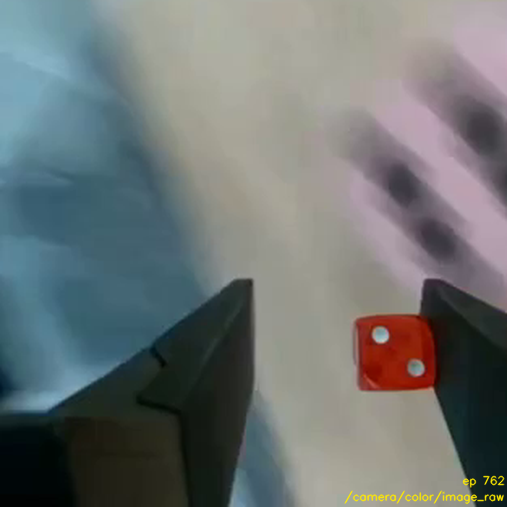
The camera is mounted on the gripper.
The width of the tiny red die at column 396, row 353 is 0.015 m.
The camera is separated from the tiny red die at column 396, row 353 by 0.094 m.
